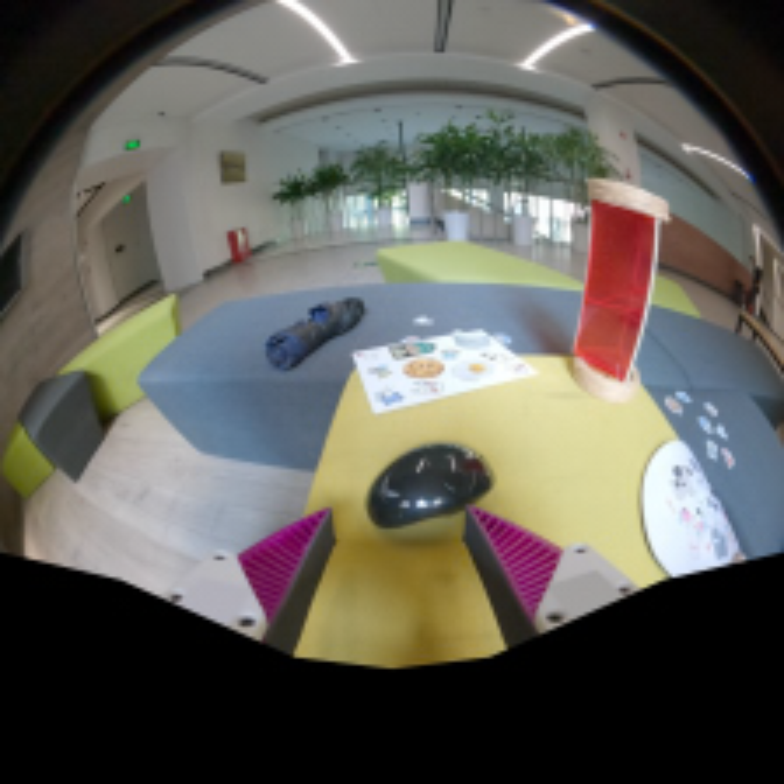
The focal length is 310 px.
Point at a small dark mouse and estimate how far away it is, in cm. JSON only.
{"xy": [432, 481], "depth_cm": 21.2}
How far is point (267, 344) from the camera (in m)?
0.50
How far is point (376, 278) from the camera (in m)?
2.42
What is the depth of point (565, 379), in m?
0.34
